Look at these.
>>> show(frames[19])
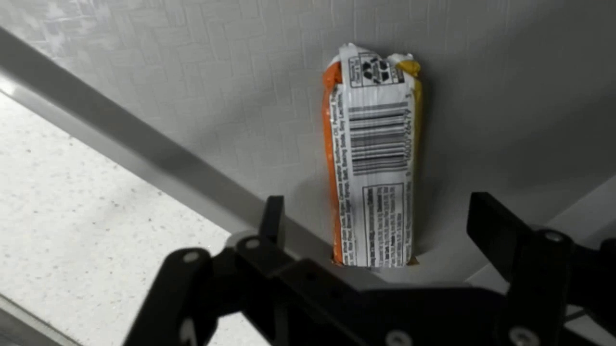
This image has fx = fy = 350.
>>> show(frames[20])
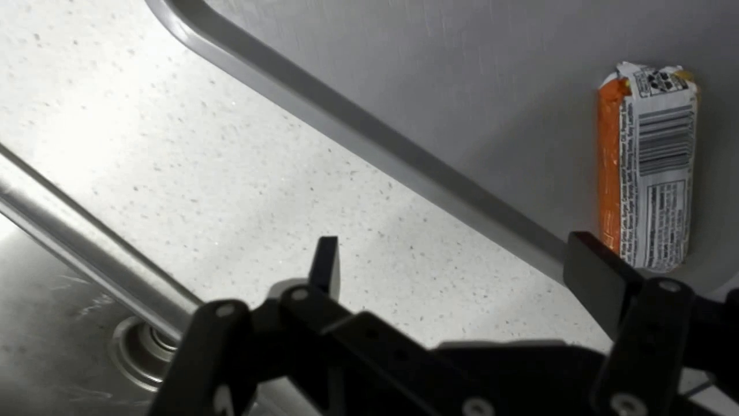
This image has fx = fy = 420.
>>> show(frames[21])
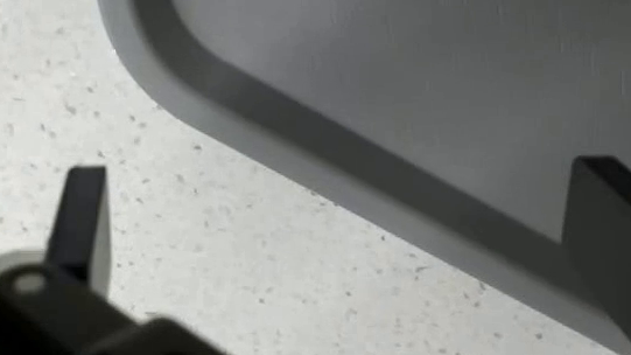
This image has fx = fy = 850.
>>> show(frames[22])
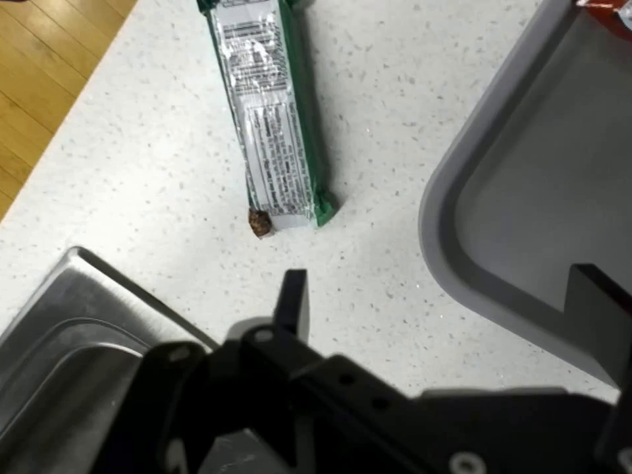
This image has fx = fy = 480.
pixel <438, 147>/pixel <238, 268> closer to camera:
pixel <438, 147>
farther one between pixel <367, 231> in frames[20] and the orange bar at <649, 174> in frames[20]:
pixel <367, 231> in frames[20]
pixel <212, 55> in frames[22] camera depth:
10.0 in
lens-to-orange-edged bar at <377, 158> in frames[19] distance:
6.2 in
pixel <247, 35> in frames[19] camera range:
6.2 in
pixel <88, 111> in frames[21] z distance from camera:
11.4 in
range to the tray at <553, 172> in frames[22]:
9.6 in
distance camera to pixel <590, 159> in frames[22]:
9.4 in
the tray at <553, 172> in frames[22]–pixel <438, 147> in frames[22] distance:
2.4 in
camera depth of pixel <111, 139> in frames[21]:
11.6 in
